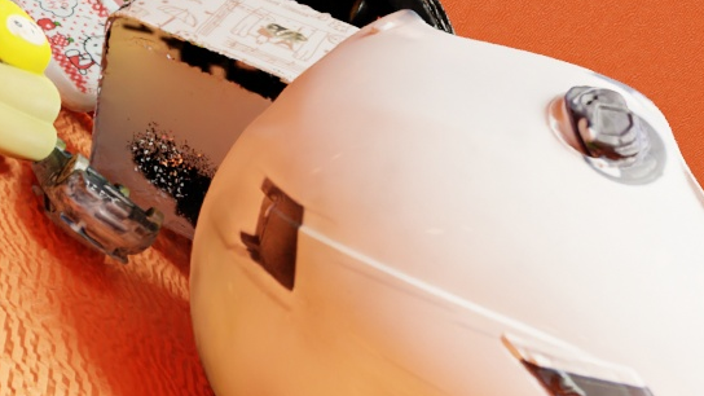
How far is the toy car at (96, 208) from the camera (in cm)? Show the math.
Opposite edges: (33, 162), (147, 248)
True size ≈ 7.1 cm
Size in pixels = √((147 - 33)² + (248 - 162)²) = 143 px
Focal length ≈ 1190 px
Depth = focal length × true size / size in pixels = 1190 × 7.1 / 143 = 59.1 cm
